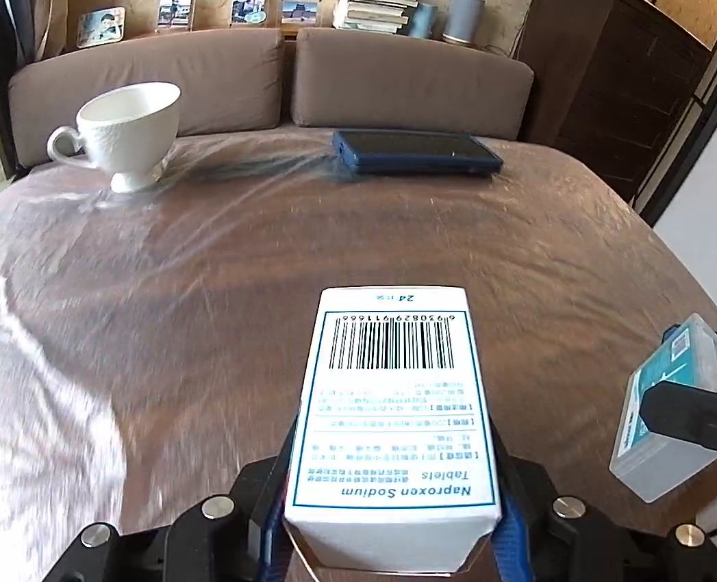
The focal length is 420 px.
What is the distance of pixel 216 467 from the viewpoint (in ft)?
0.55

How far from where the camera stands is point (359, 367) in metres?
0.10

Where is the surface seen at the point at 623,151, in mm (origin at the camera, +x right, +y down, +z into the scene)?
(1200, -678, 1595)

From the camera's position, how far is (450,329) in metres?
0.11

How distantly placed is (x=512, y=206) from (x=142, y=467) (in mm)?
348

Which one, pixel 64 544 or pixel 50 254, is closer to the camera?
pixel 64 544

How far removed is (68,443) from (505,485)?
0.19m

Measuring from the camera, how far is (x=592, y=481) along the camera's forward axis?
0.597 ft

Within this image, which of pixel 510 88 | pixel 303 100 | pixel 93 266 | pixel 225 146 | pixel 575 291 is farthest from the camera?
pixel 510 88

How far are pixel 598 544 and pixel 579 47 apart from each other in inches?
70.12

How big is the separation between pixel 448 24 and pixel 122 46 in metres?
1.21

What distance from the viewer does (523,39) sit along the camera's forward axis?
1542 millimetres

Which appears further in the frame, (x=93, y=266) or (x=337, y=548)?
(x=93, y=266)

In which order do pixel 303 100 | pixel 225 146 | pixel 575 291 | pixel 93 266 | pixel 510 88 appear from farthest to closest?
pixel 510 88
pixel 303 100
pixel 225 146
pixel 575 291
pixel 93 266

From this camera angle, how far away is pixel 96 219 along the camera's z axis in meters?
0.27

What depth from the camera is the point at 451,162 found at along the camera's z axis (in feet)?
1.20

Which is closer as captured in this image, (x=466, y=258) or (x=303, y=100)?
(x=466, y=258)

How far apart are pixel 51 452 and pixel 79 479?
0.89 inches

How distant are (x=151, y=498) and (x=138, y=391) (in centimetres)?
5.6

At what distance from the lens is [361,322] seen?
0.11 metres

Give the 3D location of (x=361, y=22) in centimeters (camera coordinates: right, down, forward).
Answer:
(-0.9, -97.4, 130.7)

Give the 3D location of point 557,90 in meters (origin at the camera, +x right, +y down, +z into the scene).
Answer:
(0.783, -0.841, 1.443)

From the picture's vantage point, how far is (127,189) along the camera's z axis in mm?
295
